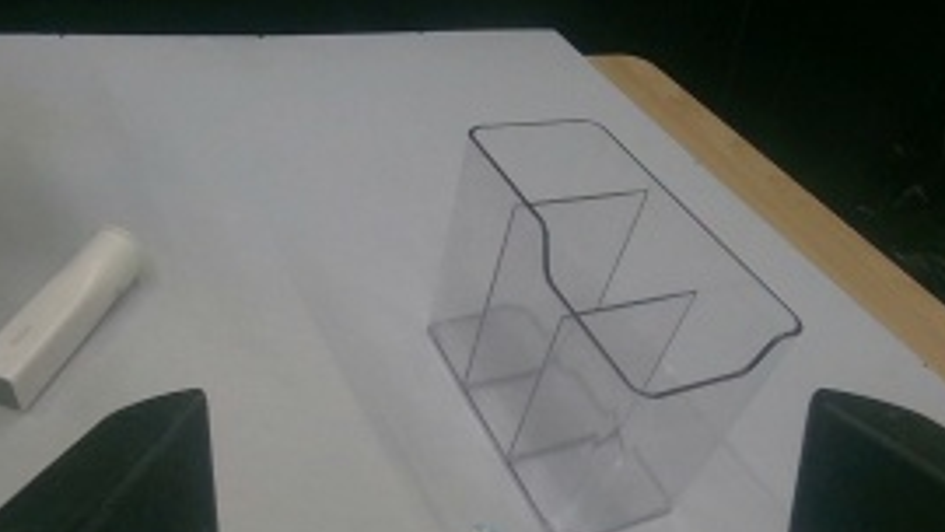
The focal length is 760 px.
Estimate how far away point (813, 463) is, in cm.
9.0
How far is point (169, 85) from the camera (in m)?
0.464
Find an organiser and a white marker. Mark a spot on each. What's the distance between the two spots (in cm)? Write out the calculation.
Organiser: at (663, 313), depth ≈ 26.3 cm
White marker: at (22, 355), depth ≈ 27.8 cm
Gap in the image plane ≈ 23.0 cm
Depth gap = 27.8 − 26.3 = 1.5 cm
Straight-line distance = √(gap in the image plane² + depth gap²) = √(23.0² + 1.5²) = 23.0 cm
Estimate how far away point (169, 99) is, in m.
0.454
